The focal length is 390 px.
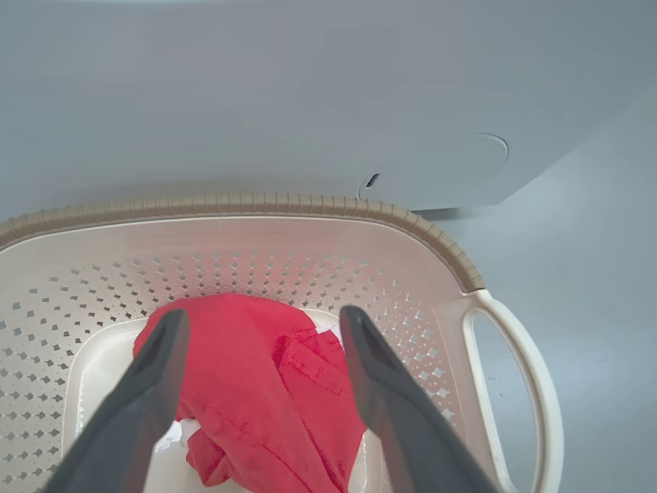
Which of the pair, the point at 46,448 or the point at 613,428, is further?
the point at 613,428

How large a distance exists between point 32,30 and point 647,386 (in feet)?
1.66

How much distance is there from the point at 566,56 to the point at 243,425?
254 millimetres

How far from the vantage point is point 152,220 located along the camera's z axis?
0.598 feet

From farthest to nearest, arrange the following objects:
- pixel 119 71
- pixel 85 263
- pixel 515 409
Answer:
pixel 515 409
pixel 85 263
pixel 119 71

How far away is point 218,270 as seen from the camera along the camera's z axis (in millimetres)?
229

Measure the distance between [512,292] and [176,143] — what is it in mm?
319

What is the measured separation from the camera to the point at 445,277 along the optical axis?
0.617 ft

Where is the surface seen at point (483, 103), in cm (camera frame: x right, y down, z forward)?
(8.7, -8.2, 23.9)

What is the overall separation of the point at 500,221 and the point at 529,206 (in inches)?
1.73

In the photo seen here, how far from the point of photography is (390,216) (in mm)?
192

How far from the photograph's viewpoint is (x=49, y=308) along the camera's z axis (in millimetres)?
205

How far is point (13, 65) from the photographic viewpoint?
126mm

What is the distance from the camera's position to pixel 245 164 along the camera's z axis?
0.757ft

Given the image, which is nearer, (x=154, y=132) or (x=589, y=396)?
(x=154, y=132)

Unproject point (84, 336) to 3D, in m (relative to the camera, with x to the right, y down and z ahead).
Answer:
(-0.168, 0.063, 0.241)

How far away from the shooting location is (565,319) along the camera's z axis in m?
0.38

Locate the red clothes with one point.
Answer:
[262, 385]
